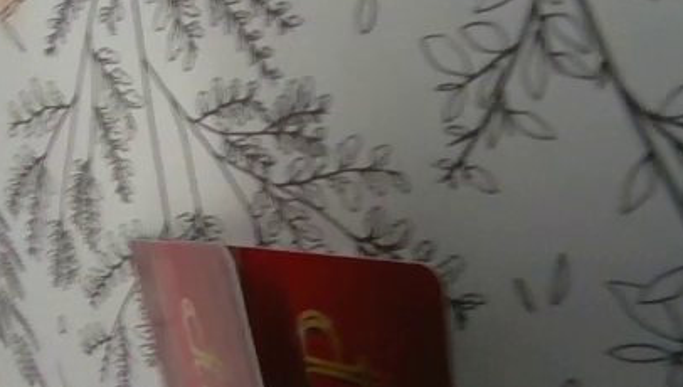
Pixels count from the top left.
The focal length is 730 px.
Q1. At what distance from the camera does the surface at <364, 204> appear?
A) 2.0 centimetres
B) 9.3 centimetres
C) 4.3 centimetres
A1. B

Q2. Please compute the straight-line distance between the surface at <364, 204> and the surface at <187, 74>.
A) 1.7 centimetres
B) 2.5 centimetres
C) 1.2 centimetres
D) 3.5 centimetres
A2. D

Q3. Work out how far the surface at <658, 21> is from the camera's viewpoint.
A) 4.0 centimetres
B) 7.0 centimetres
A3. B

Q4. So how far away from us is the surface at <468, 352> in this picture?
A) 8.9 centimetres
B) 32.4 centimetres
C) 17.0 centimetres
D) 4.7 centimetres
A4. A

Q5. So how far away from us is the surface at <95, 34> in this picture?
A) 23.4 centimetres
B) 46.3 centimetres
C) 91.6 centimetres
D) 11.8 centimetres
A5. D

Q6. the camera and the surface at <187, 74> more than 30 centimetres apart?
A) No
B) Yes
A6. A

